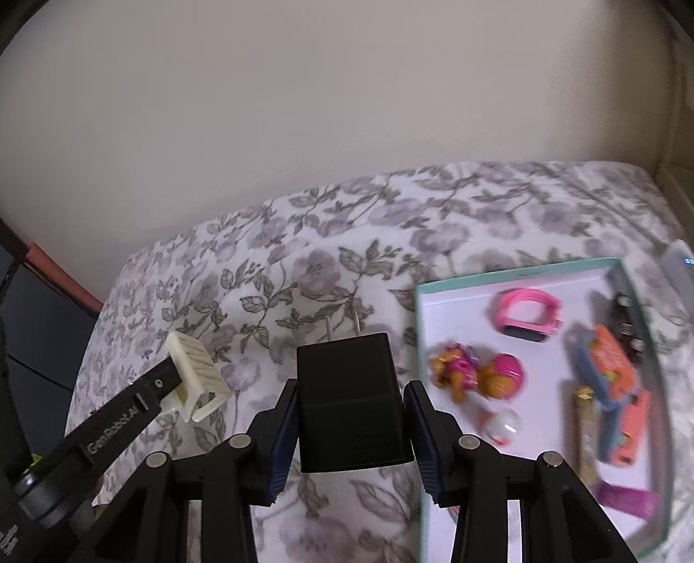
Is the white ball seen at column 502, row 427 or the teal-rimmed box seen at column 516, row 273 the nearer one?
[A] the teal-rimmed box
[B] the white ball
B
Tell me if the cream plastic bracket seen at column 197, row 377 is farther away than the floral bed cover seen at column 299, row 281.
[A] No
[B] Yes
A
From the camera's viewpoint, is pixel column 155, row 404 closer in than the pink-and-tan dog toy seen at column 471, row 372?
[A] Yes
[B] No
A
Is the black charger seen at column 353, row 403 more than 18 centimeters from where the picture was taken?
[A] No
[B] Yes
A
